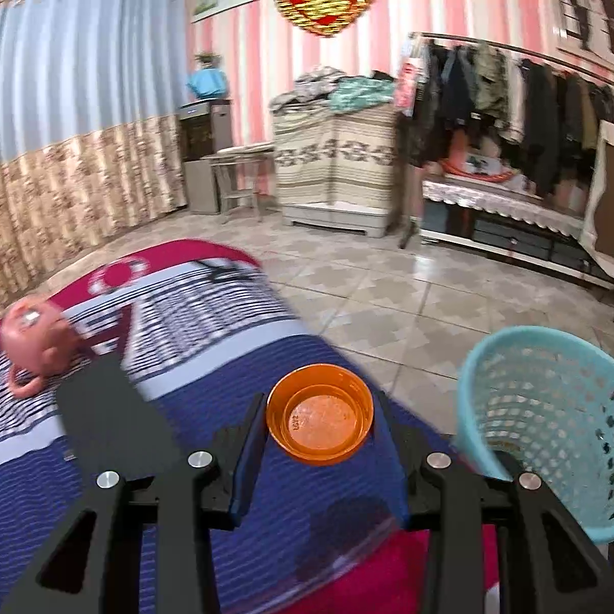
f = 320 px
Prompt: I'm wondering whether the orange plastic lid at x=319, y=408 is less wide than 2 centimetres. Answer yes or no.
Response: No.

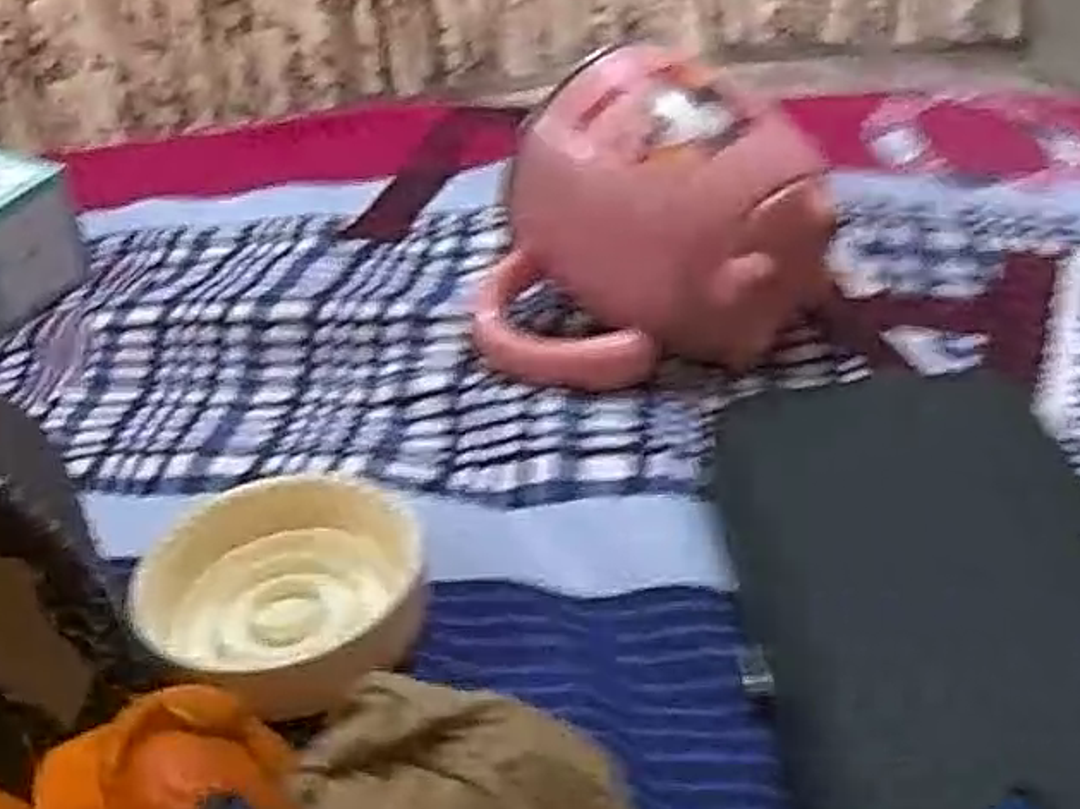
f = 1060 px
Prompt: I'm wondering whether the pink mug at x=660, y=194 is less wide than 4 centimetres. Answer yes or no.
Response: No.

